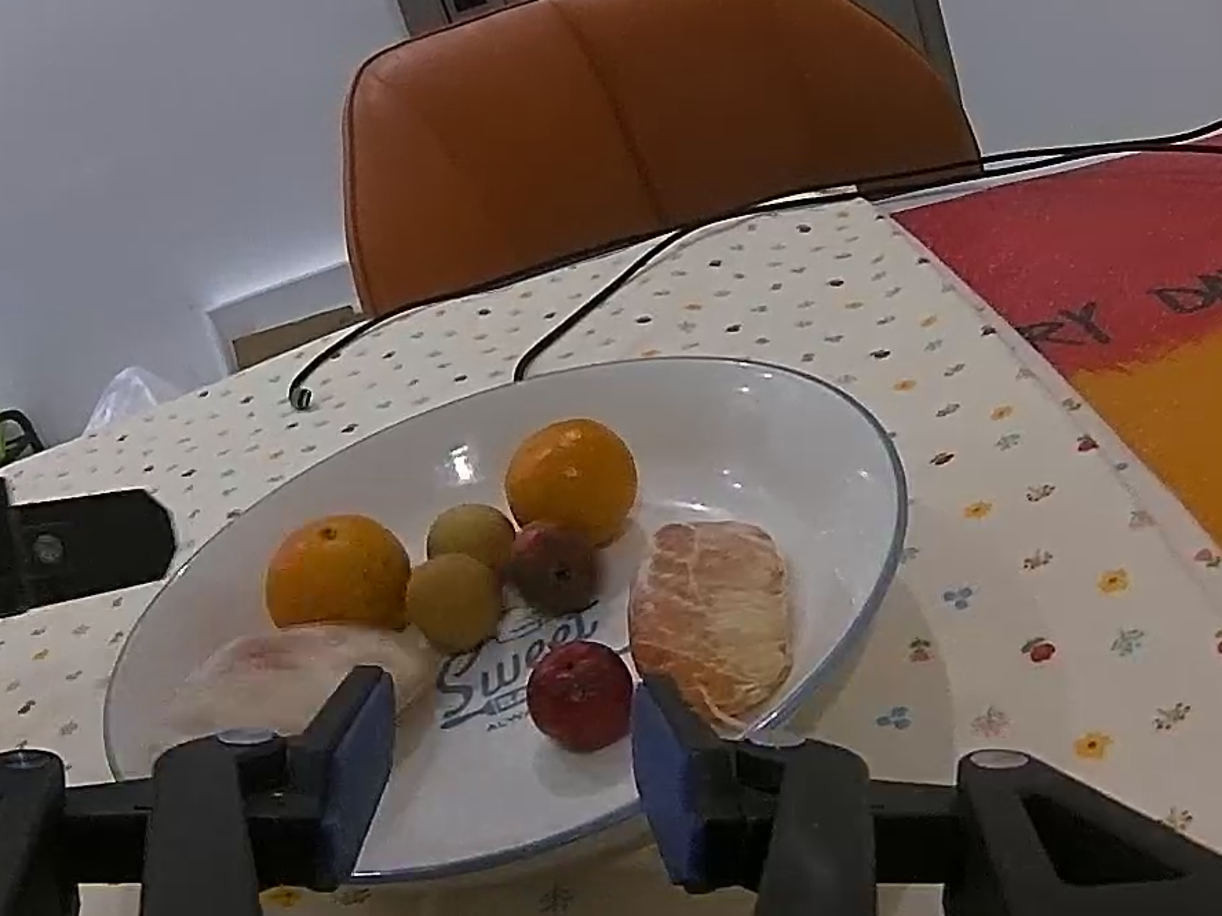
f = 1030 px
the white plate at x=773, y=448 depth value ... 27 cm
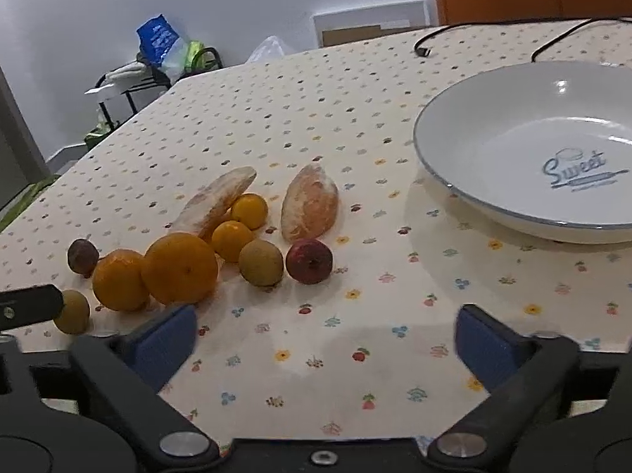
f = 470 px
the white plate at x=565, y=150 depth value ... 28 cm
